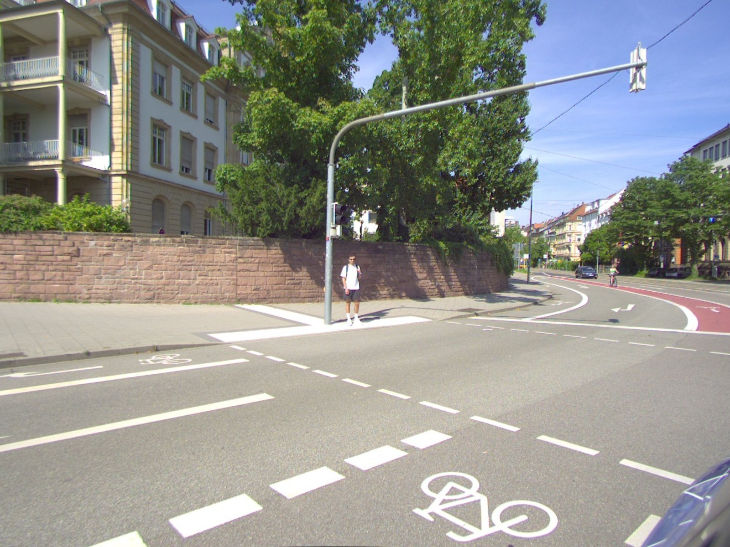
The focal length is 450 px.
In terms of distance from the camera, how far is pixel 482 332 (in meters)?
11.2

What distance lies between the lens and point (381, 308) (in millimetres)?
16064

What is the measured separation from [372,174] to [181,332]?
920cm

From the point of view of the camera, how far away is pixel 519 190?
3371 cm

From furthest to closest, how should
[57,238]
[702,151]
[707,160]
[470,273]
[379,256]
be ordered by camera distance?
[702,151] > [707,160] > [470,273] > [379,256] > [57,238]

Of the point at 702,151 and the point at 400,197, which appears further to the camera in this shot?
the point at 702,151

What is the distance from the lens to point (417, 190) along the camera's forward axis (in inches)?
808

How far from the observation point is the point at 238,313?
43.6ft

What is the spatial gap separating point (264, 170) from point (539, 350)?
10.2m

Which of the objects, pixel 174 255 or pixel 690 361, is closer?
pixel 690 361

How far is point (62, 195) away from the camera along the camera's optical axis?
23.0 m

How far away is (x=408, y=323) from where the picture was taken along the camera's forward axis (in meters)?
13.1

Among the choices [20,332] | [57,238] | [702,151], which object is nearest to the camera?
[20,332]

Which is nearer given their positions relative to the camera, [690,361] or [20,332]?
[690,361]

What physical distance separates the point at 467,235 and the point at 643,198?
213 feet

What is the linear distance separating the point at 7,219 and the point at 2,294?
91.0 inches

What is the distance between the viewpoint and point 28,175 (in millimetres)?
25678

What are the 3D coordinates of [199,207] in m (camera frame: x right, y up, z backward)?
(-12.33, 4.74, -32.85)

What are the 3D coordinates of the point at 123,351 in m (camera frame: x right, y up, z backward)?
(-4.27, -1.33, -7.75)

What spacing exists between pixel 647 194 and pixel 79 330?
269 feet

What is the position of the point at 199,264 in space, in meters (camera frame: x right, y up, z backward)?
(-5.71, 0.31, -15.21)

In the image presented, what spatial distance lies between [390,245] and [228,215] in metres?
6.77

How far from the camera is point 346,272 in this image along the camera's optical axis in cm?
1232
